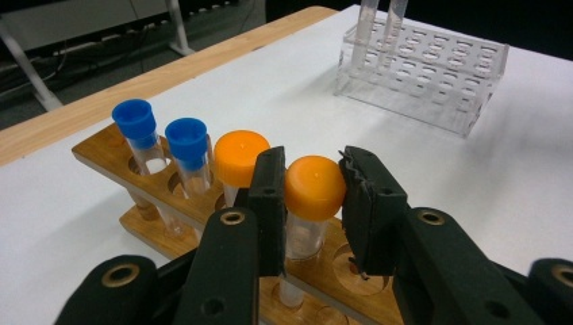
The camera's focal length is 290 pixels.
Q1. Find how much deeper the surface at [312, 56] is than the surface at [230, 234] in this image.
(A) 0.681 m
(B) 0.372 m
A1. B

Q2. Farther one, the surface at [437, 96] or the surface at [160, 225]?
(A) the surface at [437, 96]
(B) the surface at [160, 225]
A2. A

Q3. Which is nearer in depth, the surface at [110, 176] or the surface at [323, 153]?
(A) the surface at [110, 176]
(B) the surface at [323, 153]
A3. A

